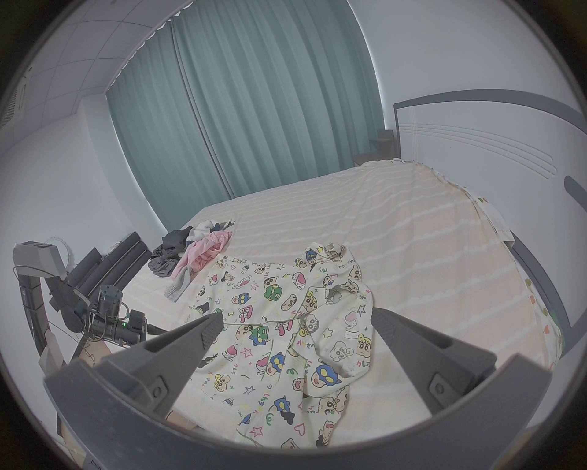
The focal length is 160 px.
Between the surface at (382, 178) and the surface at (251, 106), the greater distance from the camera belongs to the surface at (251, 106).
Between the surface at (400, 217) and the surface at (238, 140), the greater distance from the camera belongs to the surface at (238, 140).
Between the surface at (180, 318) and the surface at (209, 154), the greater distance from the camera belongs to the surface at (209, 154).
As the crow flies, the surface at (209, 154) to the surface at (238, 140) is 384 millimetres.
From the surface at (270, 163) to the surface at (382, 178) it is 1166 millimetres.
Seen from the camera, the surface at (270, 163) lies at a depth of 1501 millimetres.
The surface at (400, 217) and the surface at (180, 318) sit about 784 millimetres from each other.
